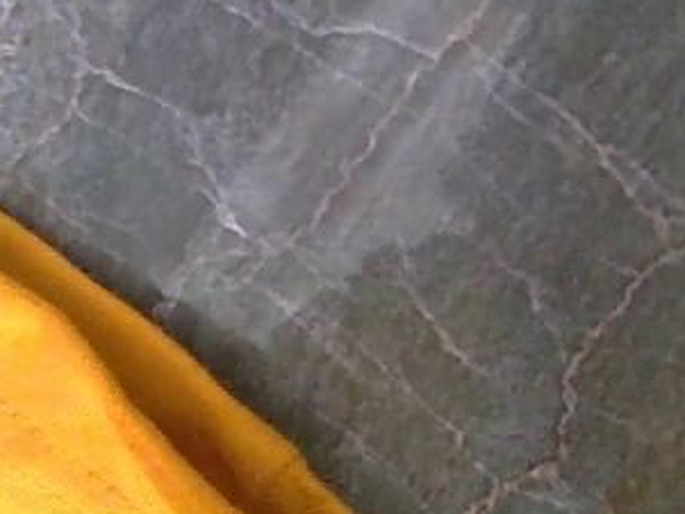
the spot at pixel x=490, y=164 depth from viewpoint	3.4 inches
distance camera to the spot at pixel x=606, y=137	3.2 inches
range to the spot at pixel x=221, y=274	3.9 inches
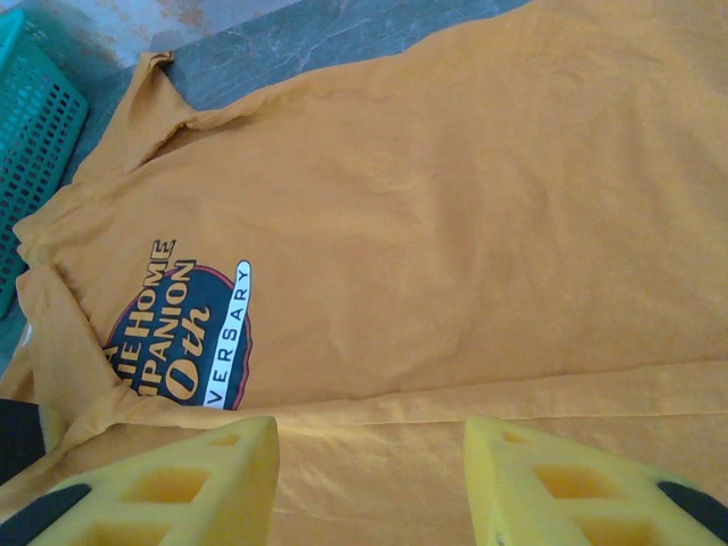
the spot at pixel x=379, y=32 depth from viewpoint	14.3 inches
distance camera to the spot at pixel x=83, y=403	14.0 inches
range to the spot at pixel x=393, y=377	9.9 inches
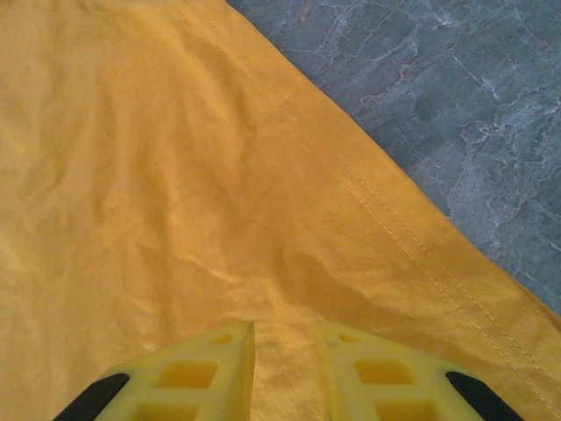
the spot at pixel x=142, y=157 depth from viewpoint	8.5 inches
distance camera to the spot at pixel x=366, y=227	6.2 inches
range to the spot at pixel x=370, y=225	6.2 inches
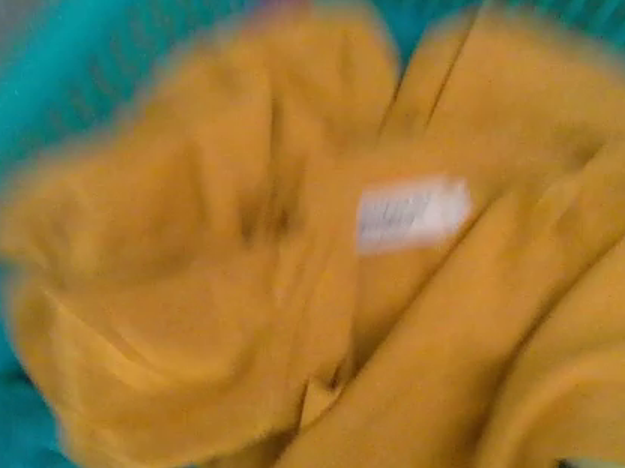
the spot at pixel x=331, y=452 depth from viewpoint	6.2 inches
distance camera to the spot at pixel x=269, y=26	8.6 inches
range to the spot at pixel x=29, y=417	6.9 inches
